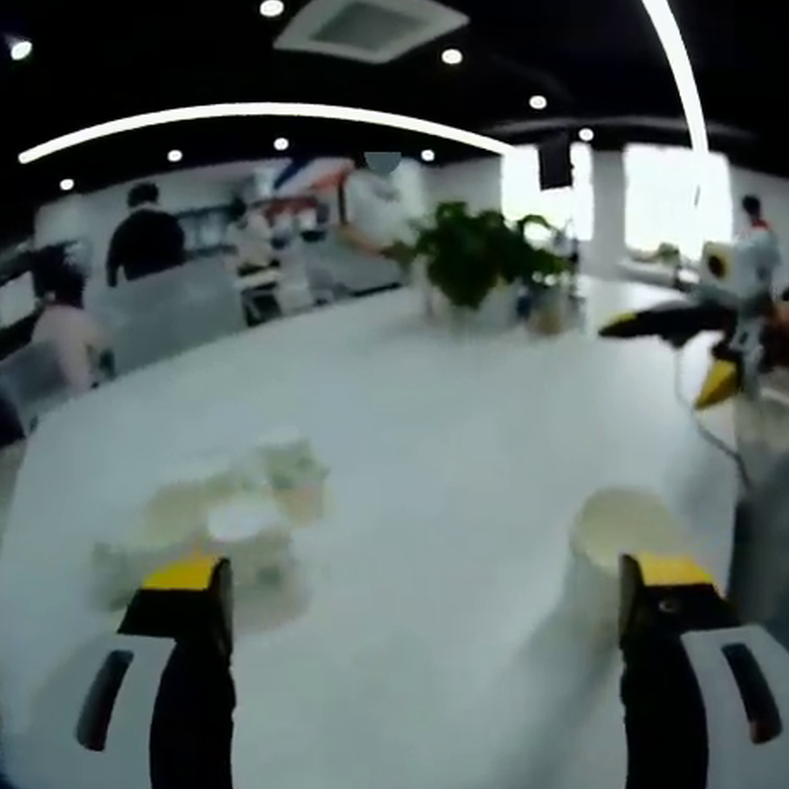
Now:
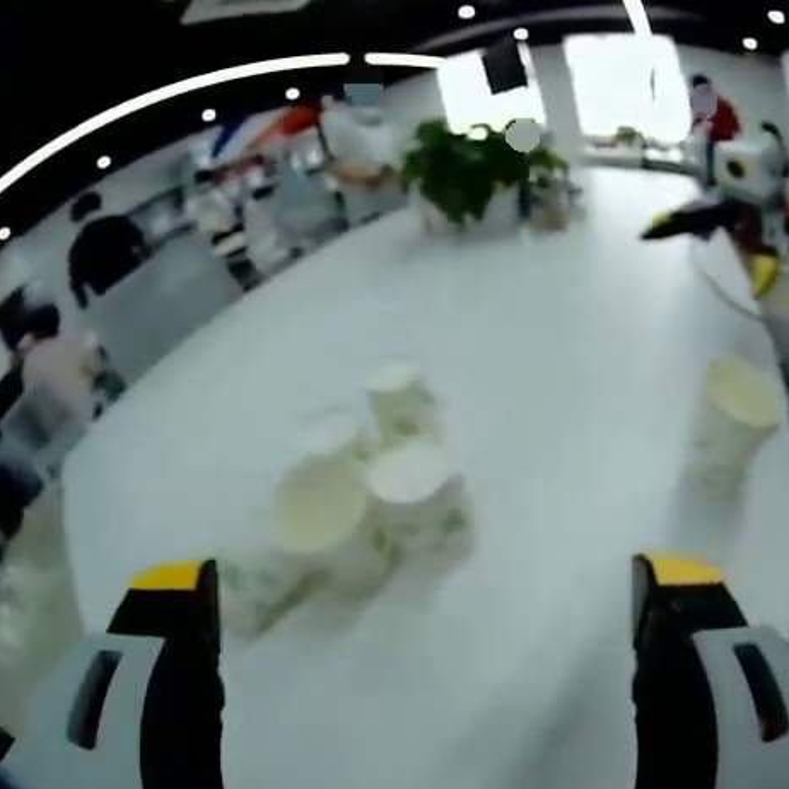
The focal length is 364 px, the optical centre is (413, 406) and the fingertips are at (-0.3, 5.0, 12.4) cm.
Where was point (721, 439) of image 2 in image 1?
[585, 586]
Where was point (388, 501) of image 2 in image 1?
[208, 532]
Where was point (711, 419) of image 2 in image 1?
[572, 557]
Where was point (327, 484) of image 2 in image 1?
[181, 505]
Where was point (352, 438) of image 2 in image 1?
[218, 475]
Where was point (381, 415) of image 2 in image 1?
[268, 467]
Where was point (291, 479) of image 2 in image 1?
[160, 494]
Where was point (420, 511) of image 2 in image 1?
[229, 550]
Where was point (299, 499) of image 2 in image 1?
[157, 510]
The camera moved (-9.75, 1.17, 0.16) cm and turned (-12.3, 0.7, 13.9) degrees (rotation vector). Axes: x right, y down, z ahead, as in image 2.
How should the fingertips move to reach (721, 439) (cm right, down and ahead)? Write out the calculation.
Same point in image 1: (585, 586)
Lens distortion: too large to triangulate
Depth by eye ≈ 17.2 cm
Right of the camera ≈ 19.9 cm
Down from the camera ≈ 2.2 cm
From the fingertips = (right, down, depth) − fingertips = (19.9, 2.2, 17.2) − (-0.3, 5.0, 12.4) = (20.2, -2.8, 4.8) cm
Would closing now pinch that exact spot? no
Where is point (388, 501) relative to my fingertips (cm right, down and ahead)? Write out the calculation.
Same point in image 1: (208, 532)
Lens distortion: too large to triangulate
Depth by eye ≈ 20.2 cm
Right of the camera = (x − centre x) × depth / focal length = (388 − 413) × 20.2 / 364 = -1.4 cm
Down from the camera = (y − centre y) × depth / focal length = (501 − 406) × 20.2 / 364 = 5.3 cm
From the fingertips = (right, down, depth) − fingertips = (-1.4, 5.3, 20.2) − (-0.3, 5.0, 12.4) = (-1.1, 0.3, 7.8) cm
Would closing now pinch that exact spot? no
